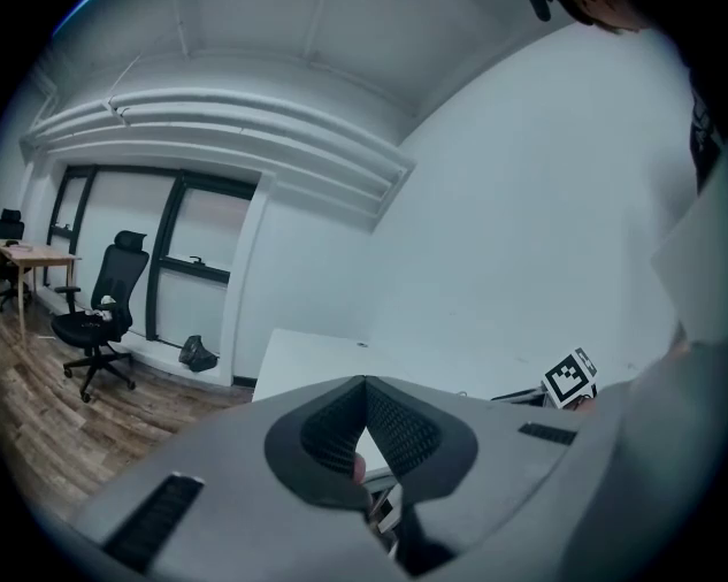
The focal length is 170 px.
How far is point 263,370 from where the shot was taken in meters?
0.492

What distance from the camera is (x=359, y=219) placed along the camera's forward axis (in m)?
1.511

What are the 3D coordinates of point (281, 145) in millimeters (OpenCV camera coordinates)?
(-667, -1170, 1084)

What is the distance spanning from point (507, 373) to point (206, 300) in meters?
2.105

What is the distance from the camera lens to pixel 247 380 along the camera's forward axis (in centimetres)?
125.7

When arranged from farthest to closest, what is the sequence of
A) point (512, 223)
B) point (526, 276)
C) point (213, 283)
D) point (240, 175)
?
point (213, 283) > point (240, 175) > point (512, 223) > point (526, 276)

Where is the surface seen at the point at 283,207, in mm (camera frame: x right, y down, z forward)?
(-655, -680, 1270)

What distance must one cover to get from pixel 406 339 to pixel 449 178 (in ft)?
2.824

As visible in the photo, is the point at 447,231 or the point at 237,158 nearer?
the point at 447,231

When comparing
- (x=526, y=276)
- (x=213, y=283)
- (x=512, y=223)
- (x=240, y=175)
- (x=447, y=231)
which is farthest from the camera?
(x=213, y=283)

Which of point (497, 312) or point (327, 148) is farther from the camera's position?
point (327, 148)

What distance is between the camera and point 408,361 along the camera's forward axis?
2.499 feet

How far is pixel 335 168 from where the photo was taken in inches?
52.07

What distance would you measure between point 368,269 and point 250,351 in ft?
4.029

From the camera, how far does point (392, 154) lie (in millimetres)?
1008

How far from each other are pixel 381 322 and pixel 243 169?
1.629m

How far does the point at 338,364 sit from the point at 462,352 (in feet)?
1.603

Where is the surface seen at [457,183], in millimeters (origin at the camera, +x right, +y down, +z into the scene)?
(449, -523, 706)

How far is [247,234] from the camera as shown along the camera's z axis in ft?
3.825

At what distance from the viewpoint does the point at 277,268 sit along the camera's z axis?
1313 millimetres

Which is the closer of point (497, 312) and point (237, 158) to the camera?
point (497, 312)

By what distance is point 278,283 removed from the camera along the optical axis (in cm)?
132.8

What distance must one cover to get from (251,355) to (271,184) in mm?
1433
